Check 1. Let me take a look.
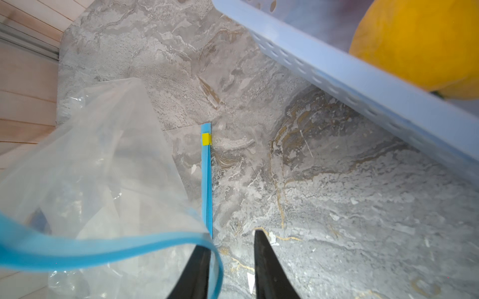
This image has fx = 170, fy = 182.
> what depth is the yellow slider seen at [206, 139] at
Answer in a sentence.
The yellow slider seen at [206, 139] lies at roughly 208 millimetres from the camera.
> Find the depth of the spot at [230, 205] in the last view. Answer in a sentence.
The z-distance from the camera to the spot at [230, 205] in the last view is 192 millimetres.
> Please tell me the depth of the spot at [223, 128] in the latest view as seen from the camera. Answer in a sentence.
By my estimate, the spot at [223, 128] in the latest view is 204 millimetres from the camera.
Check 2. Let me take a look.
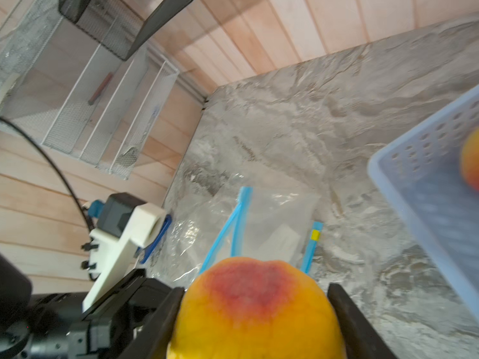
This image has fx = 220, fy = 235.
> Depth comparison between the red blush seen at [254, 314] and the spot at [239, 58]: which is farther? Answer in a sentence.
Comparing how far the red blush seen at [254, 314] and the spot at [239, 58] are from the camera, the farther is the spot at [239, 58].
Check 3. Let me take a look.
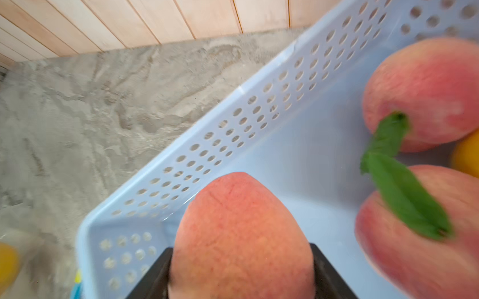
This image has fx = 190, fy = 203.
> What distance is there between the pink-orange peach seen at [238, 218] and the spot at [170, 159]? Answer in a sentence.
As the crow flies, the pink-orange peach seen at [238, 218] to the spot at [170, 159] is 89 millimetres.
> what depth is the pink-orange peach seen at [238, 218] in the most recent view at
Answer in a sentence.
The picture puts the pink-orange peach seen at [238, 218] in the most recent view at a depth of 79 millimetres.
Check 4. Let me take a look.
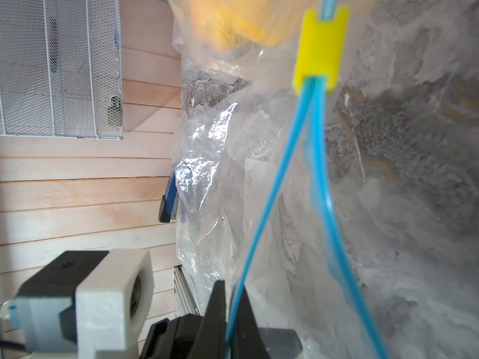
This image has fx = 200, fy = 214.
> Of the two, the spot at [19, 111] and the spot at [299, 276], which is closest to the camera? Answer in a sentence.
Looking at the spot at [19, 111] and the spot at [299, 276], what sits nearer the lens is the spot at [299, 276].
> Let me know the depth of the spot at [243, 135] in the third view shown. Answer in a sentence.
In camera coordinates, the spot at [243, 135] in the third view shown has a depth of 177 millimetres.
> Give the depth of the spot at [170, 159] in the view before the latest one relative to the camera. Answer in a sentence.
In camera coordinates, the spot at [170, 159] in the view before the latest one has a depth of 148 millimetres.
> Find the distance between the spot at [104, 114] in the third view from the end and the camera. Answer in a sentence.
By my estimate, the spot at [104, 114] in the third view from the end is 576 millimetres from the camera.
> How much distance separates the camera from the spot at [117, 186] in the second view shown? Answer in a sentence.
The scene depth at the spot at [117, 186] in the second view shown is 696 millimetres.
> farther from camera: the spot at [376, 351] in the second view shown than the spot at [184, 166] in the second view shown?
No
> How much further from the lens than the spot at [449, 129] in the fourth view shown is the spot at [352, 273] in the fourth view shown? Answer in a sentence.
The difference in camera distance, the spot at [352, 273] in the fourth view shown minus the spot at [449, 129] in the fourth view shown, is 39 millimetres.
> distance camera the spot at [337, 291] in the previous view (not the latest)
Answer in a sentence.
From the lens, the spot at [337, 291] in the previous view (not the latest) is about 67 millimetres away.
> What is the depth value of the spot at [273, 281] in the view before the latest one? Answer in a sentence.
From the lens, the spot at [273, 281] in the view before the latest one is about 68 millimetres away.
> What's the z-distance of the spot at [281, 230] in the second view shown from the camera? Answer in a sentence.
Relative to the camera, the spot at [281, 230] in the second view shown sits at a depth of 363 millimetres.
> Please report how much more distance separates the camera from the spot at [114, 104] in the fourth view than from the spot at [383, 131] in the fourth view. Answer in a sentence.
The additional distance from the camera to the spot at [114, 104] in the fourth view, beyond the spot at [383, 131] in the fourth view, is 303 millimetres.
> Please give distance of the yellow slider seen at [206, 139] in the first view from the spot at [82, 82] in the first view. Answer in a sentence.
The direct distance between the yellow slider seen at [206, 139] in the first view and the spot at [82, 82] in the first view works out to 400 millimetres.
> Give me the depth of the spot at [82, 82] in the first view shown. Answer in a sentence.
The spot at [82, 82] in the first view shown is at a depth of 399 millimetres.
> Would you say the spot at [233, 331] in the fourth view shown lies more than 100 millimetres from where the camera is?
No
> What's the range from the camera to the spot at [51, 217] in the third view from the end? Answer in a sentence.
The spot at [51, 217] in the third view from the end lies at roughly 610 millimetres from the camera.
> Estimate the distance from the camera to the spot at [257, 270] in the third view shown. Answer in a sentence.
The camera sees the spot at [257, 270] in the third view shown at a depth of 69 millimetres.
